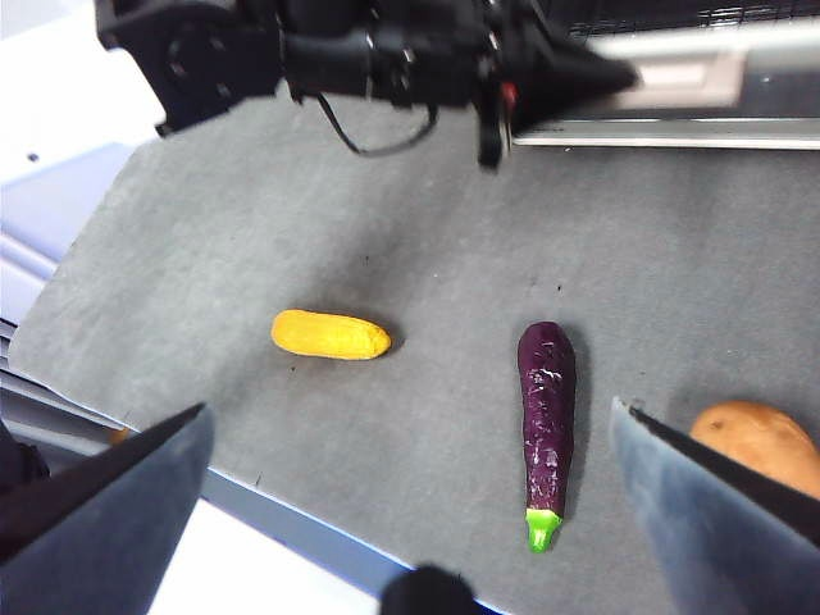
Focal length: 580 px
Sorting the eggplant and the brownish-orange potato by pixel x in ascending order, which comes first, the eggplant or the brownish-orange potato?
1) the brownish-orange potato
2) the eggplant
2
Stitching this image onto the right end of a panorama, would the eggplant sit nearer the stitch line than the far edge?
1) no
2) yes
1
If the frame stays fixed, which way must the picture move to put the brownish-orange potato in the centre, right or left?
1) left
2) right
1
